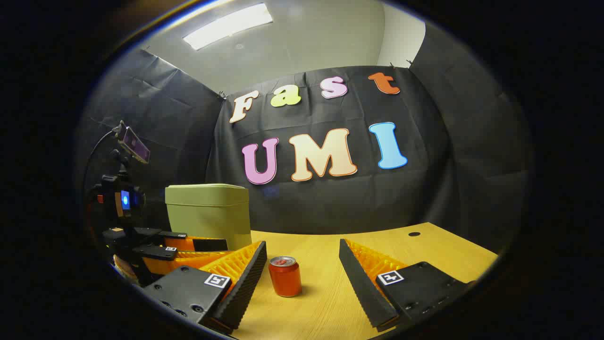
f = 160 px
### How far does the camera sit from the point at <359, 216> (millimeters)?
714 mm

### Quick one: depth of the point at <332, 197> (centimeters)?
77.2 cm

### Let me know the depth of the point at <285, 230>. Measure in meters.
0.840 m

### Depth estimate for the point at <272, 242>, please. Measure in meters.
0.674 m

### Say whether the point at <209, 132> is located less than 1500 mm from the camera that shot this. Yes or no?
Yes

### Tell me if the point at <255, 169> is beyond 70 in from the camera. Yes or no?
No

